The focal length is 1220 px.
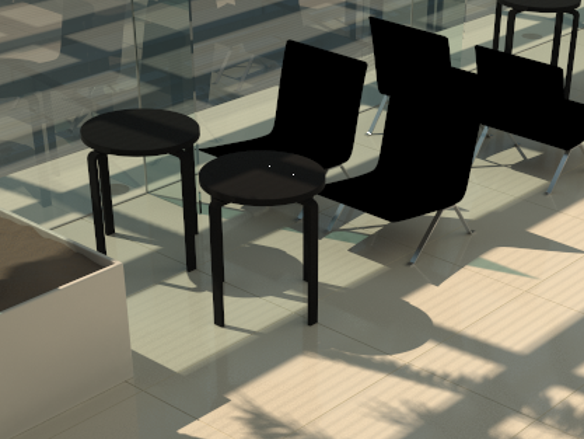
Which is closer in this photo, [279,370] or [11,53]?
[279,370]

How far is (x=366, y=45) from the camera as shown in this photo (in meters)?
9.84

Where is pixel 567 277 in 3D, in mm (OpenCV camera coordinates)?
(1675, 338, 7419)

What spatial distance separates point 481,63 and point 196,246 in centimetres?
242

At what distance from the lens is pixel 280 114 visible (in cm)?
874

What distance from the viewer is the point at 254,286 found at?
728 cm

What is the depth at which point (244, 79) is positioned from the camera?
8.93m

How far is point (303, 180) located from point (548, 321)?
1597mm

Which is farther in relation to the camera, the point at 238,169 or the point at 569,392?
the point at 238,169

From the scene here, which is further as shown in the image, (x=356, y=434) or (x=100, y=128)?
(x=100, y=128)

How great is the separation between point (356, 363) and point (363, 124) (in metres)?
3.63

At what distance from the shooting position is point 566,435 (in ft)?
19.2

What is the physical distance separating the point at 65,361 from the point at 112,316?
334mm

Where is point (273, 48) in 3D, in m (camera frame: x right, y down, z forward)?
(-0.12, -1.17, 9.07)

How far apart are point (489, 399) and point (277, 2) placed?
3.84 metres

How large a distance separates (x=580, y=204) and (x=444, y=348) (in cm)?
228

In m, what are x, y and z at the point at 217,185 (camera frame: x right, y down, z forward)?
(-0.39, -0.16, 6.64)

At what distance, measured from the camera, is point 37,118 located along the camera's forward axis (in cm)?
769

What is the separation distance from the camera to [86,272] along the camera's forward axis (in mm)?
6124

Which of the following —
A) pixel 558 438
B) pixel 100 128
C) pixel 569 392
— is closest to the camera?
pixel 558 438

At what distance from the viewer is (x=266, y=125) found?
9233 mm

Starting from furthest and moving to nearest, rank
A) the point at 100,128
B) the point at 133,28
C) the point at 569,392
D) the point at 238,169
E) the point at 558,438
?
1. the point at 133,28
2. the point at 100,128
3. the point at 238,169
4. the point at 569,392
5. the point at 558,438

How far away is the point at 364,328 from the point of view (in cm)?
682
